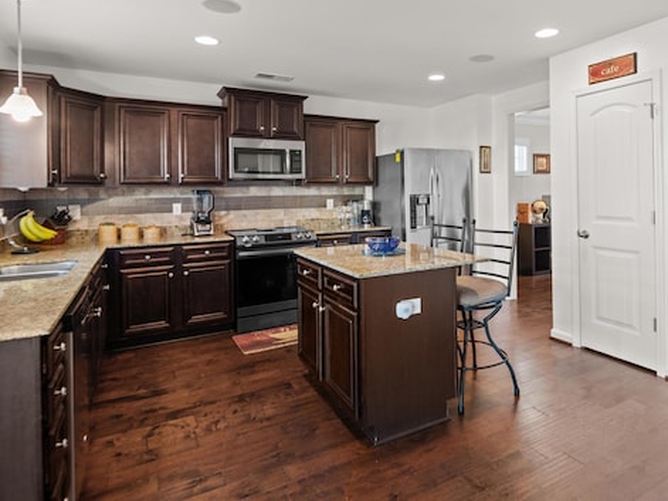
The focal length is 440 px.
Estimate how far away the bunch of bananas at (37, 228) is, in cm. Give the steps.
Endpoints: (22, 215), (51, 240)
True span: about 29.0 cm
Span in pixels = sqrt((51 - 22)^2 + (240 - 215)^2) = 38 px
Depth = focal length * true span / span in pixels = 440 * 29.0 / 38 = 335.8 cm
